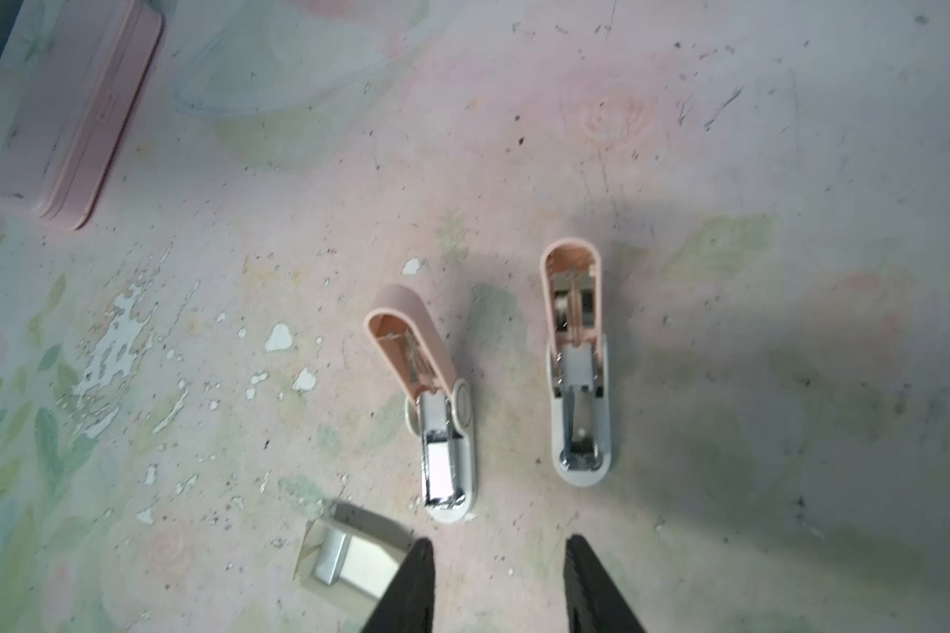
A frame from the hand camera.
For the tool to point directly at the pink case at (x=51, y=165), does it move up or down in the camera picture? Reply in plain English.
For the jaws to point directly at the pink case at (x=51, y=165), the camera frame direction is up.

Looking down the gripper's axis, how far ahead of the tips is the pink case at (x=51, y=165)? Reply in plain English.
The along-axis distance from the fingertips to the pink case at (x=51, y=165) works out to 26.9 centimetres.

how far is the pink case at (x=51, y=165) off the gripper centerline, left or right? Reply in plain English.
For the fingers to line up with the pink case at (x=51, y=165), the hand should shift 35.0 centimetres to the left.

